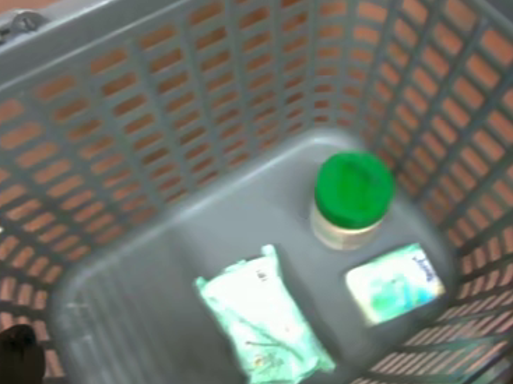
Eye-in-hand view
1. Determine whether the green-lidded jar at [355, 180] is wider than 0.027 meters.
Yes
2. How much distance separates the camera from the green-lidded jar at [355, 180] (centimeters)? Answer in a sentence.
From the lens, the green-lidded jar at [355, 180] is about 39.0 centimeters away.
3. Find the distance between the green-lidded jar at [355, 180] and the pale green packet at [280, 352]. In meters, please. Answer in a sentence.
From the green-lidded jar at [355, 180] to the pale green packet at [280, 352] it is 0.159 meters.
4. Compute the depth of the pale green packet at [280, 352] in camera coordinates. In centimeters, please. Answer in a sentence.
From the lens, the pale green packet at [280, 352] is about 38.3 centimeters away.
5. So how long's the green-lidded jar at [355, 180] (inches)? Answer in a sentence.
Lengthwise, the green-lidded jar at [355, 180] comes in at around 3.6 inches.
